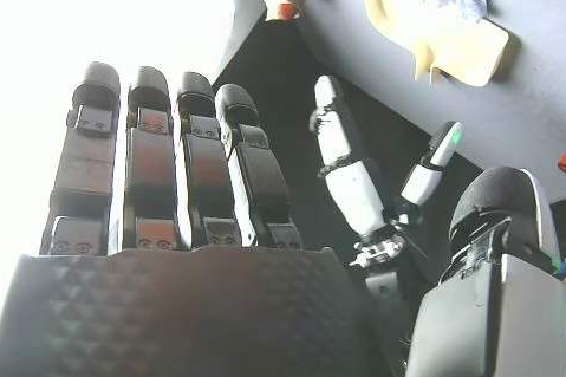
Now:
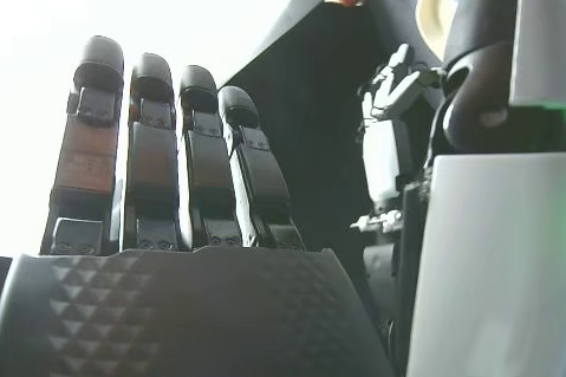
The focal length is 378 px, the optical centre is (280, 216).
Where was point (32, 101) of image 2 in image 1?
[11, 175]
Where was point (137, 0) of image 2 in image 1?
[97, 54]
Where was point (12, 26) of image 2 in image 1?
out of view
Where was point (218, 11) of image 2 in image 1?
[171, 50]
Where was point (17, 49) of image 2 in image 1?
out of view
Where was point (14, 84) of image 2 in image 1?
out of view
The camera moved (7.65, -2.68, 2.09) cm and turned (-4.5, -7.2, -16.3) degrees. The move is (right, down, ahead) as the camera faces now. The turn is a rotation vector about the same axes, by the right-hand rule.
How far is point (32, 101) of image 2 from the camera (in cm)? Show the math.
Same point in image 1: (11, 175)
Lens distortion: too large to triangulate
Estimated depth ~ 49.7 cm
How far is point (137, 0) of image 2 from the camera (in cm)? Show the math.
Same point in image 1: (97, 54)
Lens distortion: too large to triangulate
Estimated depth ~ 46.9 cm
